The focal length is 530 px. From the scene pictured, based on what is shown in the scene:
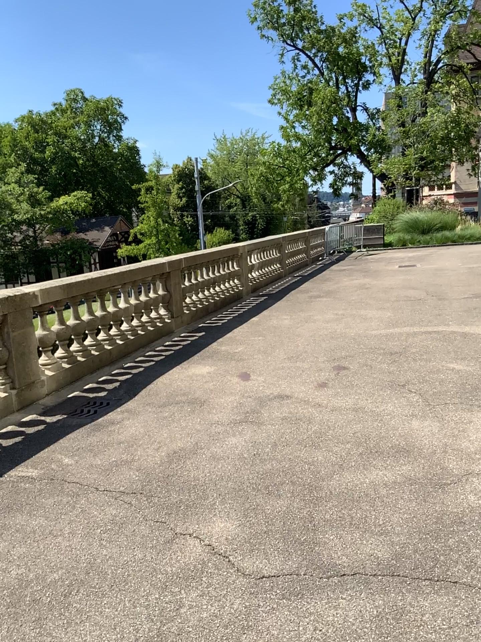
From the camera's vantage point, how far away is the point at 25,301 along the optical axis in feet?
16.2

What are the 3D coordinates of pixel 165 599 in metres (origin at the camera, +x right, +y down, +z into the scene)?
(-0.31, 1.19, 2.23)

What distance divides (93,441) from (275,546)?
6.42 ft

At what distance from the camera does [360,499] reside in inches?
112

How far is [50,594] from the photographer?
7.63 feet

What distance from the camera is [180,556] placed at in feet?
8.20

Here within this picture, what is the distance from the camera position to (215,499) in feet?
9.80

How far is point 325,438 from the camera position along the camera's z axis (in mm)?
3625

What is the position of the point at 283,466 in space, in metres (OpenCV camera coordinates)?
(0.27, 0.94, 3.30)

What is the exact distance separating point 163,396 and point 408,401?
7.26 ft

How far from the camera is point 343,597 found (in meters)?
2.16

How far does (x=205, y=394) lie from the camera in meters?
4.93

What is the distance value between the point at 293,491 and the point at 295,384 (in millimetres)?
1925

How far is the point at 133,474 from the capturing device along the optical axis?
11.1 ft

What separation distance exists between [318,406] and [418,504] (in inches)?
60.7

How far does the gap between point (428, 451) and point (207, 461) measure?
1.38 meters

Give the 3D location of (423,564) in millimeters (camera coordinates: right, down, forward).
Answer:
(797, 1083, 2309)

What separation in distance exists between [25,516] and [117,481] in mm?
553
